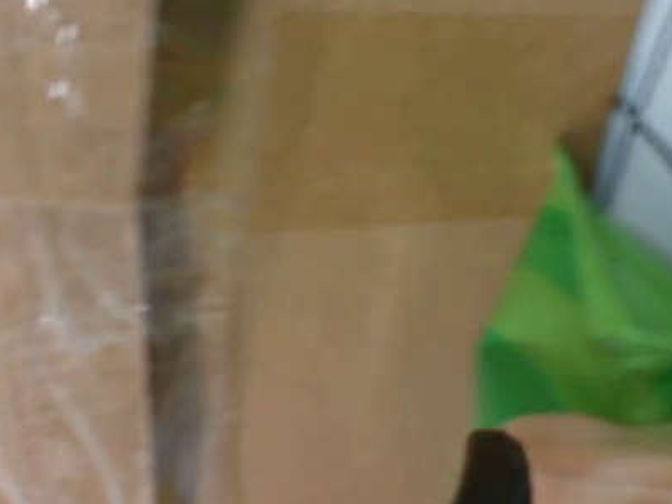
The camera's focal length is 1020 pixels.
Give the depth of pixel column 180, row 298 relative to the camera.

about 20.2 cm

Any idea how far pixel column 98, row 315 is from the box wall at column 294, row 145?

about 4.9 cm

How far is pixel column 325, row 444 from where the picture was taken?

about 25.5 cm

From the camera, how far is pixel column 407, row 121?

about 19.8 cm

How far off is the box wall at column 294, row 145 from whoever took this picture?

about 19.0 cm

